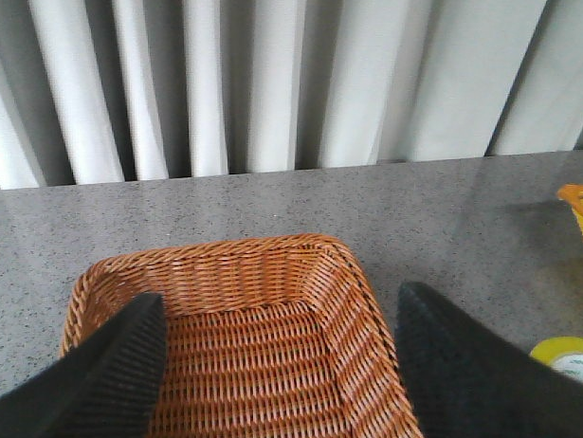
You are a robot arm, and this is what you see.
distance from camera to the surface at (x=510, y=275) in inches?
Approx. 20.8 inches

The surface at (x=91, y=67) or the surface at (x=465, y=215), farther from camera?
The surface at (x=465, y=215)

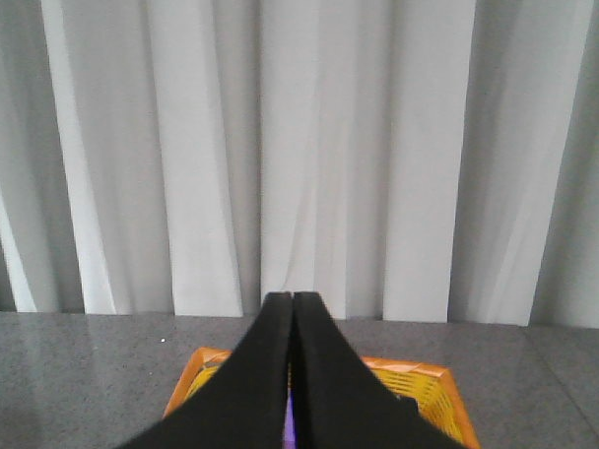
distance from camera to the surface at (x=176, y=416) in inches?
Approx. 2.6 inches

The surface at (x=475, y=241) or the surface at (x=565, y=429), farther from camera?
The surface at (x=475, y=241)

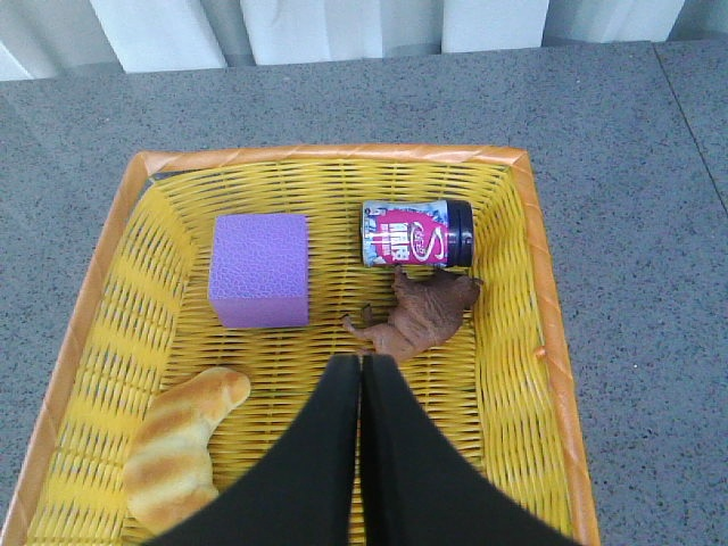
distance from camera to the surface at (x=683, y=234) in inches?
Approx. 17.1 inches

The surface at (x=56, y=73) or the surface at (x=307, y=520), farther from camera?
The surface at (x=56, y=73)

